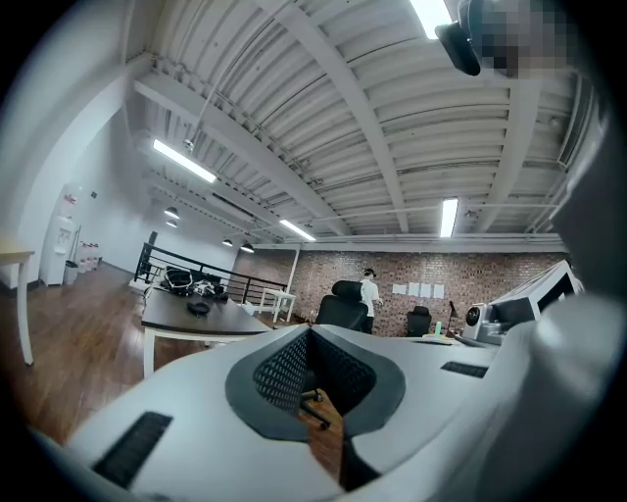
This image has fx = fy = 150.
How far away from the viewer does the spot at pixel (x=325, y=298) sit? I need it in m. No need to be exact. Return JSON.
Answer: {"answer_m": 1.4}
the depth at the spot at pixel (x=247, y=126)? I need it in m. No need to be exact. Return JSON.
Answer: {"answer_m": 1.7}
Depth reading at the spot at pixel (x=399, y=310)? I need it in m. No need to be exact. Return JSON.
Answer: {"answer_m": 2.9}
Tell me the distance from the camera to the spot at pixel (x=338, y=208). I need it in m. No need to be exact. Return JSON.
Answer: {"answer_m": 3.3}
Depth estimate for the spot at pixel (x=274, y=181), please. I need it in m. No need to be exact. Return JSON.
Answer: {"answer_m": 2.3}
